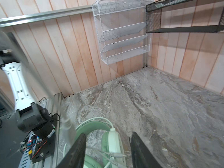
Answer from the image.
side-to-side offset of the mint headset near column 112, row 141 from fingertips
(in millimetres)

right: 14 mm

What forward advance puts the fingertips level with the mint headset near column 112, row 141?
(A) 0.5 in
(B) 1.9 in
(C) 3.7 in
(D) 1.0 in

(C)

